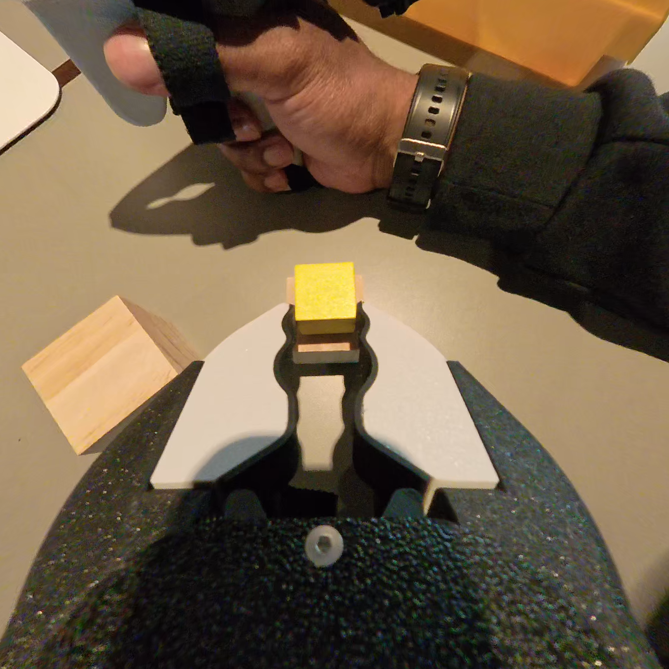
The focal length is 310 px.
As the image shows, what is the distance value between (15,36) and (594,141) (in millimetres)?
428

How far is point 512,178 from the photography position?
15.3cm

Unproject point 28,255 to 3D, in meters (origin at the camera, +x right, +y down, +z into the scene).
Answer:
(-0.205, -0.053, 0.204)

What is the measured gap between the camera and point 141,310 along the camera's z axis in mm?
159

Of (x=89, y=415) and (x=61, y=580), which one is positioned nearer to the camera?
(x=61, y=580)

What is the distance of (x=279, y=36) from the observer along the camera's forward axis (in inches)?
4.73

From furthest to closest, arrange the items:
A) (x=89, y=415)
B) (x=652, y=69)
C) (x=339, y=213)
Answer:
(x=652, y=69) → (x=339, y=213) → (x=89, y=415)

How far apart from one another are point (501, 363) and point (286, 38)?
187 millimetres

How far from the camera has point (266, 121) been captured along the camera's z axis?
164 mm

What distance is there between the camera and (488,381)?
0.183 meters

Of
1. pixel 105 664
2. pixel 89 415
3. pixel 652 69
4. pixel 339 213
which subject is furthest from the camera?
pixel 652 69

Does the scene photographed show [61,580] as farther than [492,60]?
No

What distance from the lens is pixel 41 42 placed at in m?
0.251

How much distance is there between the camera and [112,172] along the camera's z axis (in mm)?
220

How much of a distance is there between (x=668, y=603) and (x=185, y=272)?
31.3cm

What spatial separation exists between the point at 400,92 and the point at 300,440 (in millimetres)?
185

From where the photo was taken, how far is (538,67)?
0.232 meters

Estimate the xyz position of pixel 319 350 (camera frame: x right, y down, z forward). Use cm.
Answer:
(-0.7, 0.7, 14.5)

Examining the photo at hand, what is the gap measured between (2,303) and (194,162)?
0.155 m

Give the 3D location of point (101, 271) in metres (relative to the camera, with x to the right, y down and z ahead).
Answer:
(-0.153, -0.041, 0.201)

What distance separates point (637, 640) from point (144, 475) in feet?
0.279

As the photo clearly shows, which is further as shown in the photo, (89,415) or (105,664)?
(89,415)

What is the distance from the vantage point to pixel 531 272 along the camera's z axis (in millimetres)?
182
